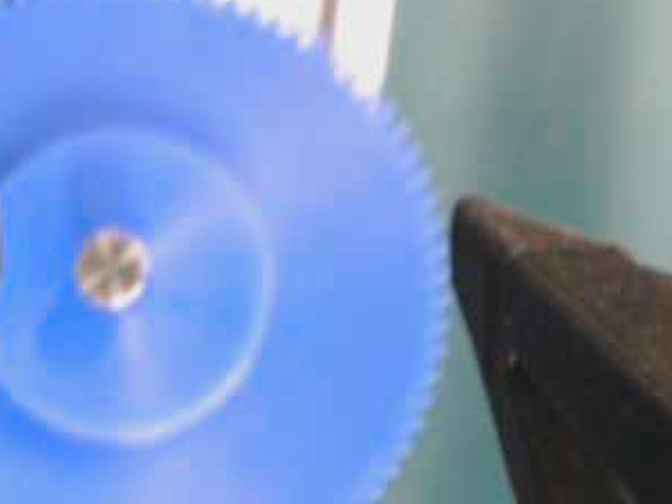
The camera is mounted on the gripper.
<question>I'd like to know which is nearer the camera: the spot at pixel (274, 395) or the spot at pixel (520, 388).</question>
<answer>the spot at pixel (520, 388)</answer>
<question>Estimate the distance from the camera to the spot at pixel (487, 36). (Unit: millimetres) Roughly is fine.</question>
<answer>314 mm</answer>
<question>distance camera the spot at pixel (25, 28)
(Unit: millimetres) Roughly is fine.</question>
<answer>238 mm</answer>
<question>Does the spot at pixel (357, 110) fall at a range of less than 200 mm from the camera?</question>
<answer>no</answer>
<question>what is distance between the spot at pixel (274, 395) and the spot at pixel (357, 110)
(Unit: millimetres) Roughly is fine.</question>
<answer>50 mm</answer>
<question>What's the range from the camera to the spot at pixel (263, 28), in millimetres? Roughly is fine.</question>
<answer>242 mm</answer>
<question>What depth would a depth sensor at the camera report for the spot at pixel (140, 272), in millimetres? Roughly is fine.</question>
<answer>213 mm</answer>
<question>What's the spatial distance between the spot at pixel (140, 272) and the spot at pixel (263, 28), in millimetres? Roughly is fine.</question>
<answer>53 mm</answer>
